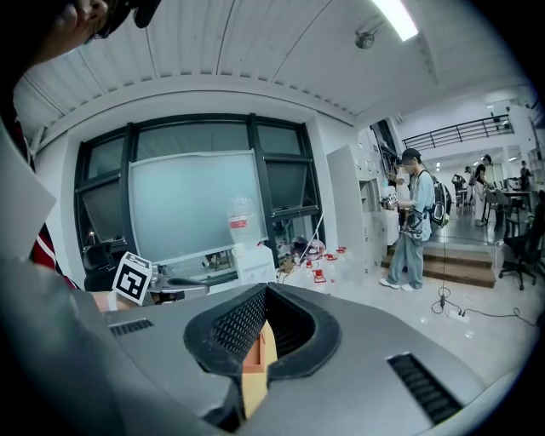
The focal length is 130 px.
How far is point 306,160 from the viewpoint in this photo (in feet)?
6.078

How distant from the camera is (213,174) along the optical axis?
55.79 inches

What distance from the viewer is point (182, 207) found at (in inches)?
50.59

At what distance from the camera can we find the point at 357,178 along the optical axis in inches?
52.55

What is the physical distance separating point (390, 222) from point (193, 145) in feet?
10.516

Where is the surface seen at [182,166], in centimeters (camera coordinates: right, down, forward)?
(-102.4, -61.1, 126.5)

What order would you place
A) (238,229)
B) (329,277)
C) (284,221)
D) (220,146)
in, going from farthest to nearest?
(284,221) > (220,146) > (329,277) > (238,229)

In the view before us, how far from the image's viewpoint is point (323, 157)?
5.660ft

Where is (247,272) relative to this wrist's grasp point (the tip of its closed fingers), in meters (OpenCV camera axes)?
(-0.181, 0.373, 0.872)

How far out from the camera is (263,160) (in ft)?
5.199

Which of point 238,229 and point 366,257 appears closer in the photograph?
point 238,229

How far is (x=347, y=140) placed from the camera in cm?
195.5

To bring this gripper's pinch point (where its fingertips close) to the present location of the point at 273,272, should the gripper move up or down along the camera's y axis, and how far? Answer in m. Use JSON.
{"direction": "down", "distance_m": 0.420}

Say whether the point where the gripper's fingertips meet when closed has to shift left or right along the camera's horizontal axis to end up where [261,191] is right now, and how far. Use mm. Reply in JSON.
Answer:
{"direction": "left", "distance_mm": 105}

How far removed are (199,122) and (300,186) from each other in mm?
1760

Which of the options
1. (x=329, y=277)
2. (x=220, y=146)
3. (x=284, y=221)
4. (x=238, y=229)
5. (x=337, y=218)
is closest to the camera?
(x=238, y=229)

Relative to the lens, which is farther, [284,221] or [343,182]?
[284,221]

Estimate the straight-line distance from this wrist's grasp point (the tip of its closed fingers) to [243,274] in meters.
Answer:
0.972

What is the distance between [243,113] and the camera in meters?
1.486

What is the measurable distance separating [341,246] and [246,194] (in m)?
1.512

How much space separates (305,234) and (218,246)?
154.2cm

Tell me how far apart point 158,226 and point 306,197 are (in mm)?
2134

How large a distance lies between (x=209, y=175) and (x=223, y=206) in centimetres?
40.4

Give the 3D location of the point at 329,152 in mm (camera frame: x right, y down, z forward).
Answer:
(835, -933, 1606)

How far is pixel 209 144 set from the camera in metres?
1.448

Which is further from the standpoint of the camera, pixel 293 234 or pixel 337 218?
pixel 293 234

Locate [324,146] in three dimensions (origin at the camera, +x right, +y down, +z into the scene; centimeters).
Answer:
(78.8, -108.1, 167.8)
